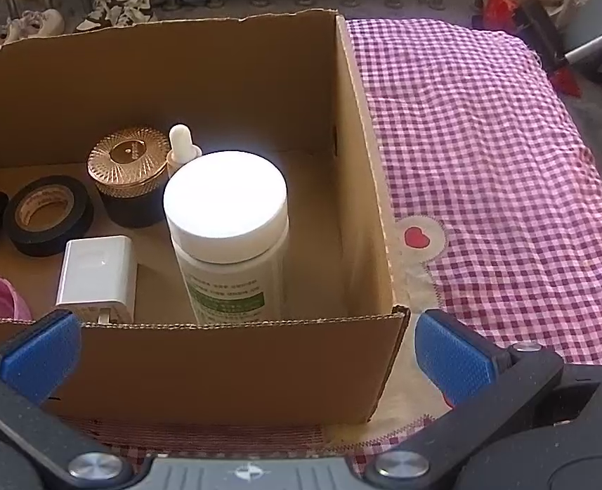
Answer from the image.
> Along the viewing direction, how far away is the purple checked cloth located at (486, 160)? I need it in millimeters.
362 mm
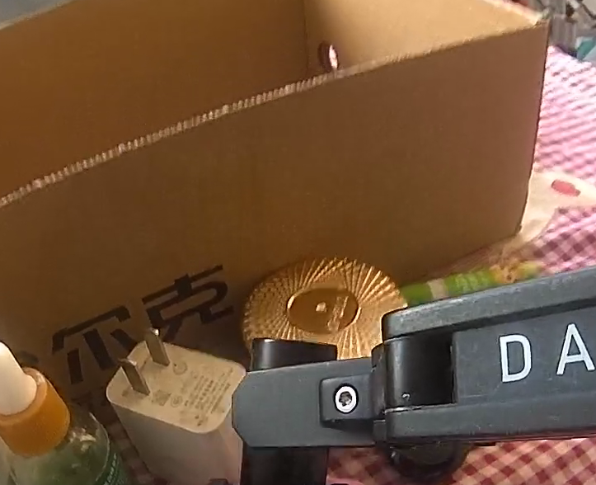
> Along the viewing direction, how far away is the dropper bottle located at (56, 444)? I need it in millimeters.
146 mm
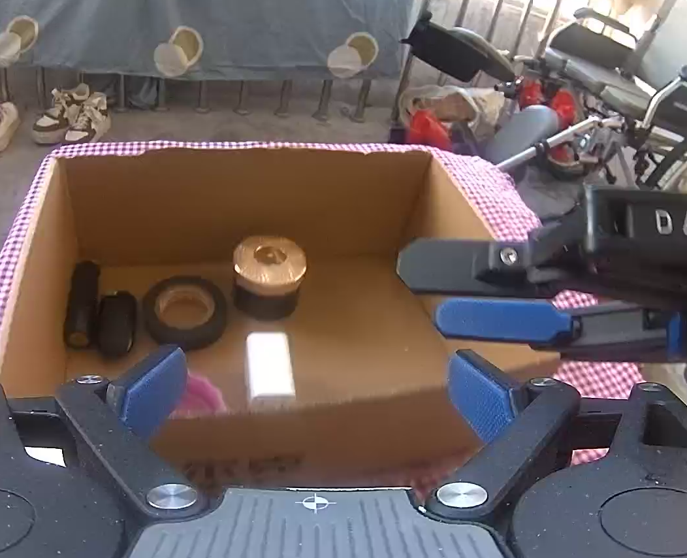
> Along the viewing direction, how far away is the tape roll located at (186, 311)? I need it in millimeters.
347 mm
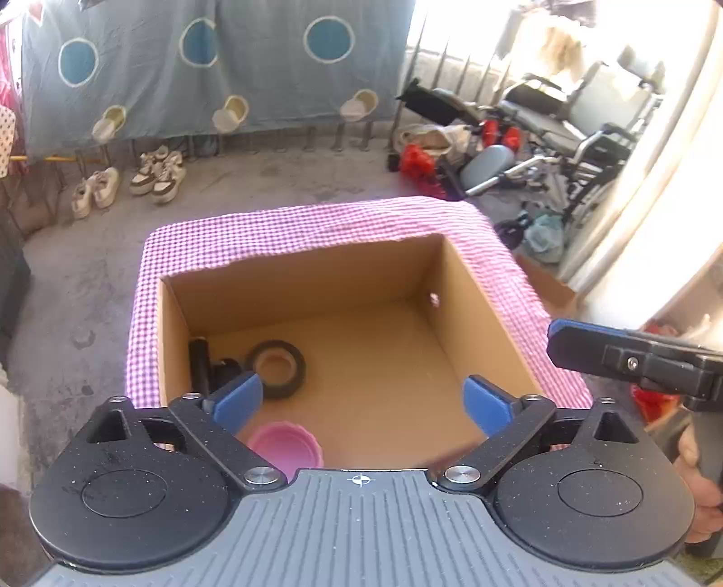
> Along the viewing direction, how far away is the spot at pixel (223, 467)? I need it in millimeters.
62 mm
